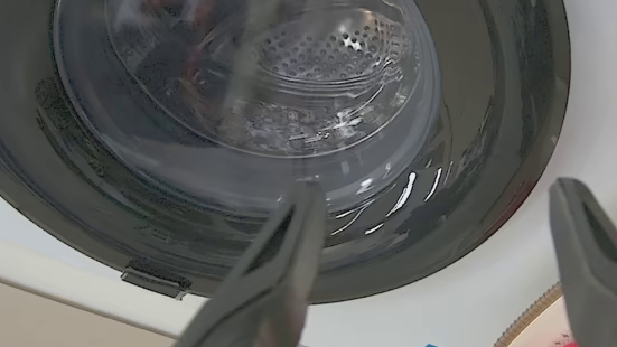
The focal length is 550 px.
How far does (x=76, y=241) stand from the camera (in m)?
0.563

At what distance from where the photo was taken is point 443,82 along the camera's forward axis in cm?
41.1

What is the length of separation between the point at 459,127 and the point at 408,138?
0.057 meters

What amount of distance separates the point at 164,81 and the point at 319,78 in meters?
0.135

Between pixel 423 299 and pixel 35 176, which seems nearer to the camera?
pixel 35 176

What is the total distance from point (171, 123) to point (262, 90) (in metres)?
0.093

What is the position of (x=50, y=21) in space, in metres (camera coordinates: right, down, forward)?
(-0.187, -0.113, 0.438)

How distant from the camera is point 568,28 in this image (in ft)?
1.147

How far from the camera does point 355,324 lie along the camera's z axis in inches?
26.77

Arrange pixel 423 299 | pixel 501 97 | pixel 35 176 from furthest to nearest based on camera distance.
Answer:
pixel 423 299
pixel 35 176
pixel 501 97

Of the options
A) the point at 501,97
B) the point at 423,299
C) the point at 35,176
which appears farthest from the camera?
the point at 423,299

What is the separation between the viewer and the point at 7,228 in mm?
606

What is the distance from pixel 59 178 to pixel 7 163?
40 millimetres

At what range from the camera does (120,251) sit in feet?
1.860

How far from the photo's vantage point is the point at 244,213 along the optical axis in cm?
56.4

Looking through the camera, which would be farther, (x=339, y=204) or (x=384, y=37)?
(x=339, y=204)

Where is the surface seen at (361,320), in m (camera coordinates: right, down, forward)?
(0.064, 0.171, 0.673)

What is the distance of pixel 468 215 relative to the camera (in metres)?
0.494

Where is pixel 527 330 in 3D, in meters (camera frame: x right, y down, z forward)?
(0.215, 0.157, 0.534)

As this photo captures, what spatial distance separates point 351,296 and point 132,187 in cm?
23.7

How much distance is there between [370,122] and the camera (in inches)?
19.70

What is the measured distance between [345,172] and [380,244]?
7.7cm

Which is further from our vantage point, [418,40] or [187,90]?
[187,90]
